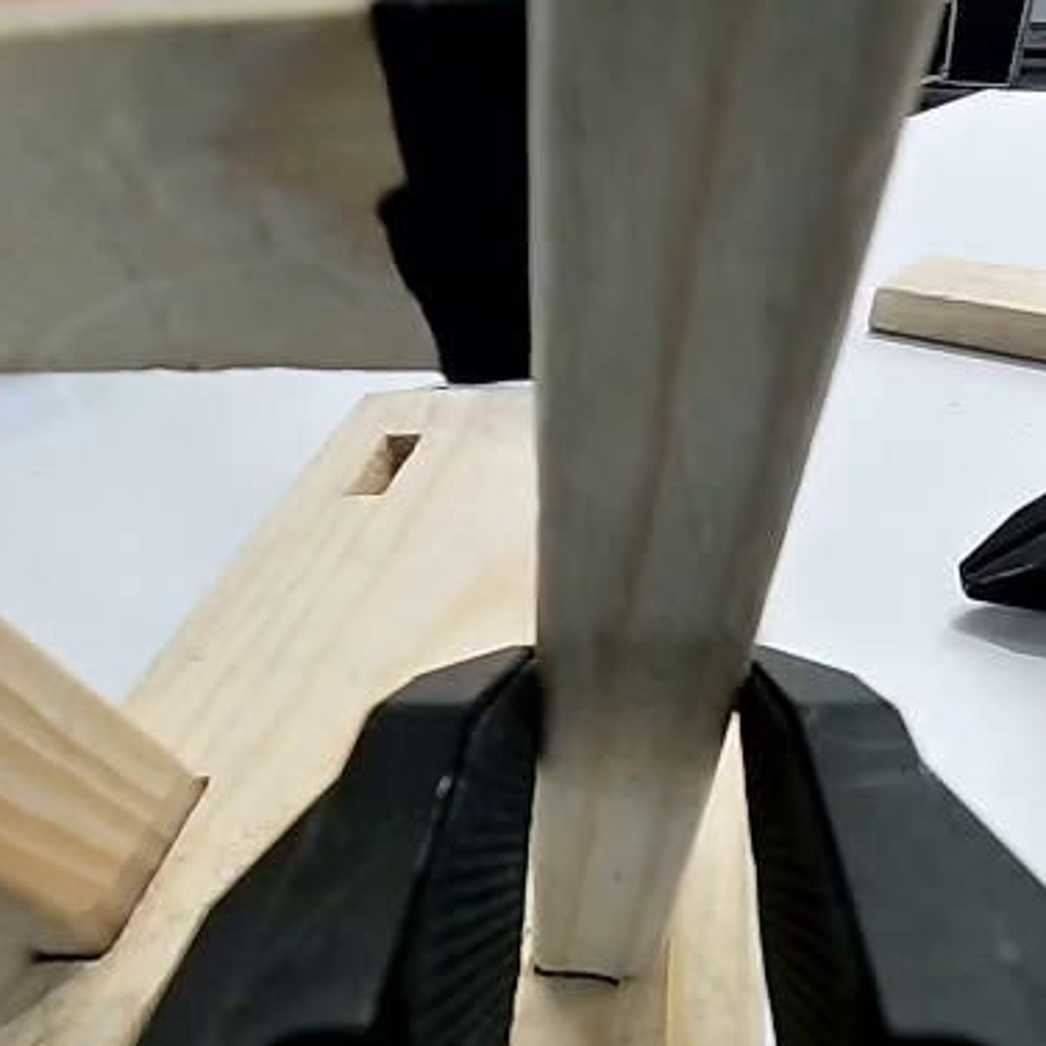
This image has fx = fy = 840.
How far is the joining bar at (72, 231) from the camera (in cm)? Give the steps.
Real span ≈ 2.8 cm
Edges: (67, 2), (76, 369)
Span in pixels = √((76 − 67)² + (369 − 2)²) = 367 px
Distance = focal length × real span / span in pixels = 840 × 2.8 / 367 = 6.4 cm
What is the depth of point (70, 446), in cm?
34.3
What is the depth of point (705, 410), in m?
0.062
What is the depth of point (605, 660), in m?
0.082
